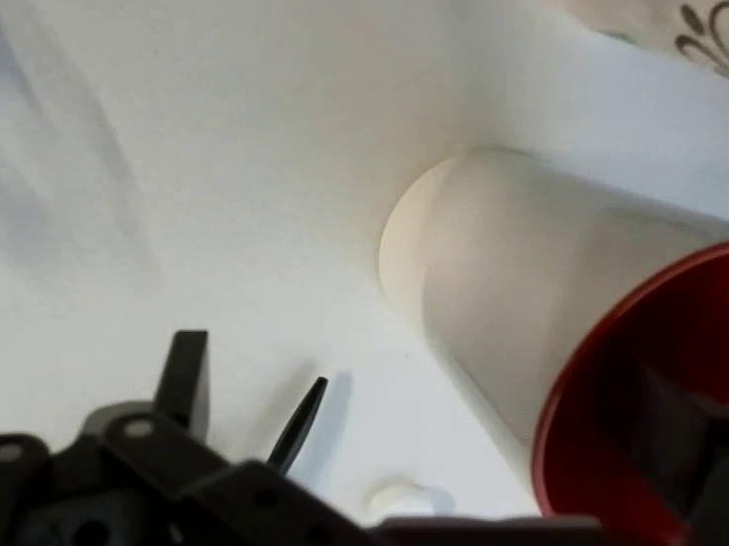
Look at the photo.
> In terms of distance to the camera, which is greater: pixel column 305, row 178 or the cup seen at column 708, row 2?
pixel column 305, row 178
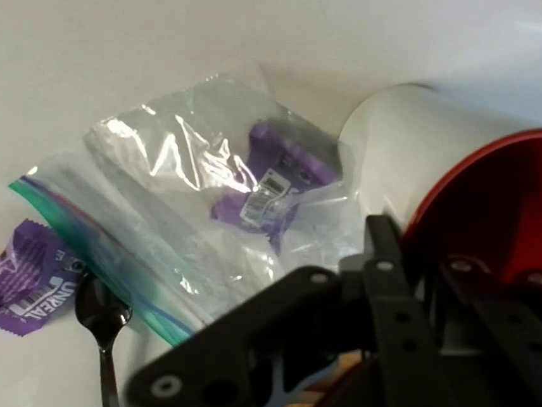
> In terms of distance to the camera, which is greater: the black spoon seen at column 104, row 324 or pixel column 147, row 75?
the black spoon seen at column 104, row 324
